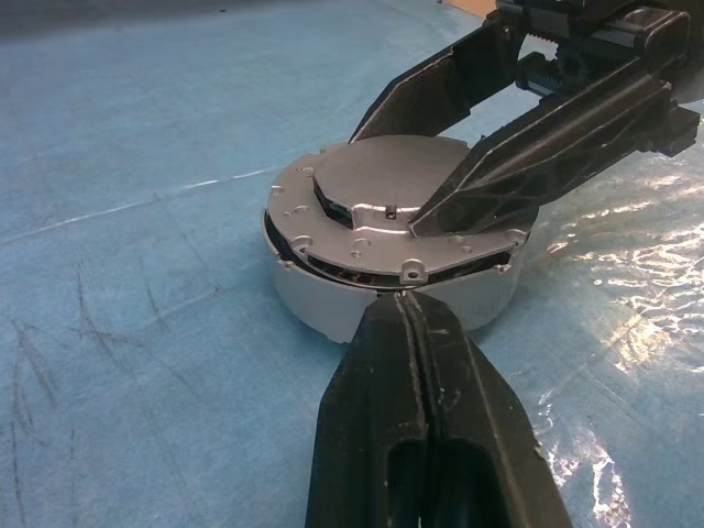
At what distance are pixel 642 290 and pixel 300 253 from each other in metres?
0.152

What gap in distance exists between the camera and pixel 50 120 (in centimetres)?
25.8

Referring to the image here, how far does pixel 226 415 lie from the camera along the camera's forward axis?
135 mm

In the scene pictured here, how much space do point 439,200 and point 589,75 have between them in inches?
2.74

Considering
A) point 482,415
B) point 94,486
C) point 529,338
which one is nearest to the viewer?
point 482,415

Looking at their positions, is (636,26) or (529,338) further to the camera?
(529,338)

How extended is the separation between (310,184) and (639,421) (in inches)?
5.46

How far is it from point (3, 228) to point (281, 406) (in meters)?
0.153

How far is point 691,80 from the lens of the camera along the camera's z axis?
0.130 meters

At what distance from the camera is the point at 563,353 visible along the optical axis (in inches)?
6.38

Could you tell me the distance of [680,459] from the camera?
0.135m

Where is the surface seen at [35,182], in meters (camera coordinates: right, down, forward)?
(-0.159, -0.043, 0.213)

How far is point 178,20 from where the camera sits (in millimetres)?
401

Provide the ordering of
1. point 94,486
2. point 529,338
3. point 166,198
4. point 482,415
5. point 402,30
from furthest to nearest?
point 402,30 → point 166,198 → point 529,338 → point 94,486 → point 482,415

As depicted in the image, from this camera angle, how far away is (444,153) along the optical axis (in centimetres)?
15.4

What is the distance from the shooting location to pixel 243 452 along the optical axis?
128 millimetres

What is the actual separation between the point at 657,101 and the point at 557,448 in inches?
4.18

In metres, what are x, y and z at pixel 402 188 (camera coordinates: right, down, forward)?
(0.016, -0.025, 0.138)

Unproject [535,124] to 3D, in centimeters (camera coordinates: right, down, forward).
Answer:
(4.9, -3.8, 11.4)

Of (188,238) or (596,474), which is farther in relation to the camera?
(188,238)

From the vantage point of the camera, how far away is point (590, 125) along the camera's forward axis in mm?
113

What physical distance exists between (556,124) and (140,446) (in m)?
0.149

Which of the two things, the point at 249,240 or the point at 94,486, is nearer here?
the point at 94,486
